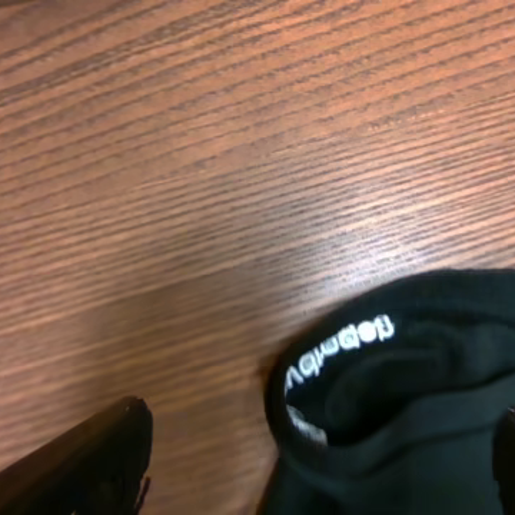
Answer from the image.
> How much does the wrist need to advance for the fingertips to be even with the black garment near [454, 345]? A rough figure will do. Answer in a sentence.
It's 6 cm.
> The black garment sits on which side of the fingers, left or right? Tell me briefly.
From what I can see, right.
